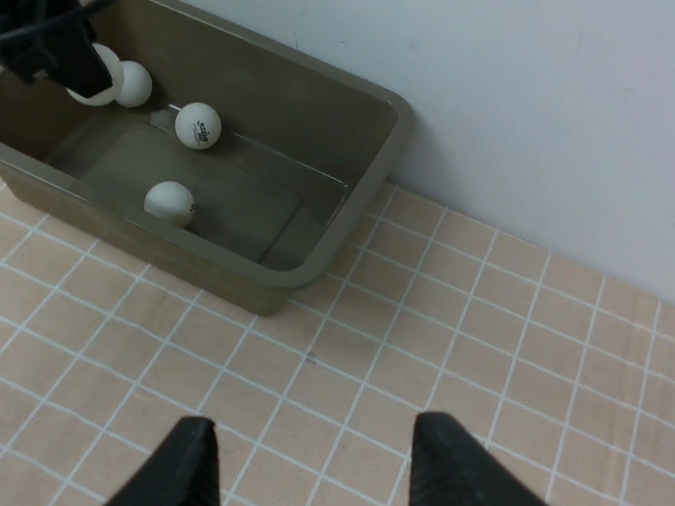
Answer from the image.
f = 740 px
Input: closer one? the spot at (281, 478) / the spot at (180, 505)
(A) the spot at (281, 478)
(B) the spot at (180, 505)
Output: (B) the spot at (180, 505)
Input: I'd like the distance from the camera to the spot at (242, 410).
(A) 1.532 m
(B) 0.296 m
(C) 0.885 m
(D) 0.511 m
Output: (D) 0.511 m
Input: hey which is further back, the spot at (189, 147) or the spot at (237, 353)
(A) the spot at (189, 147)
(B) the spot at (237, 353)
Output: (A) the spot at (189, 147)
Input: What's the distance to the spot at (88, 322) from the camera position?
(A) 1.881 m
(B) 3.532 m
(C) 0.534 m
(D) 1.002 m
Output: (C) 0.534 m
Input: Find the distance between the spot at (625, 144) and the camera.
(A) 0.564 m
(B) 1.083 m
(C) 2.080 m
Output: (A) 0.564 m
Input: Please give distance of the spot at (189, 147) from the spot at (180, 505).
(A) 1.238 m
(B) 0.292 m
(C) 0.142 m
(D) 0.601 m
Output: (D) 0.601 m
